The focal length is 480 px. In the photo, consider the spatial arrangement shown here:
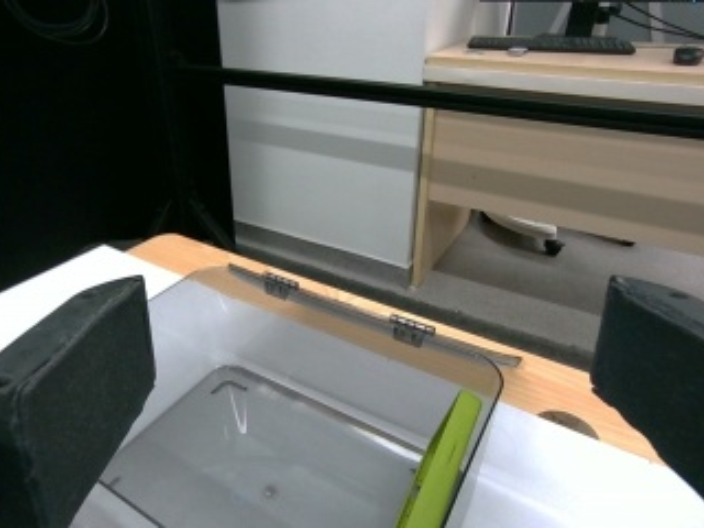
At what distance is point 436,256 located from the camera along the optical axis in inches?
69.76

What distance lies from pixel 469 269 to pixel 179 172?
1.065 m

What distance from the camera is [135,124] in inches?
56.13

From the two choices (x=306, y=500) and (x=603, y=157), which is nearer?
(x=306, y=500)

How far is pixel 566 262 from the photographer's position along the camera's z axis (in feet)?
6.003

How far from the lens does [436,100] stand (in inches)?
39.42

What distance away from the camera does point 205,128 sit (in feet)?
4.746

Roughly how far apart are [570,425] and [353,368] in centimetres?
18.7

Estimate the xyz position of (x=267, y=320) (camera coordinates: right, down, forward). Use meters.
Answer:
(-0.066, 0.043, 0.367)

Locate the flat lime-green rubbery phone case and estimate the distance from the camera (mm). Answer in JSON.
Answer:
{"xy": [436, 467], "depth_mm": 238}

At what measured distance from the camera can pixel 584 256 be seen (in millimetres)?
1877

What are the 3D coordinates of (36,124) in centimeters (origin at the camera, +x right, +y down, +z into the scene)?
(-83.4, -37.0, 121.2)

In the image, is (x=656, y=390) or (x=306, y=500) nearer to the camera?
(x=656, y=390)

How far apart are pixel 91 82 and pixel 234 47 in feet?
1.490

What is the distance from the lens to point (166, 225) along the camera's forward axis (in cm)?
156.0

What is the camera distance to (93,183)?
54.20 inches

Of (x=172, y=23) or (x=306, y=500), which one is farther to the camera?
(x=172, y=23)
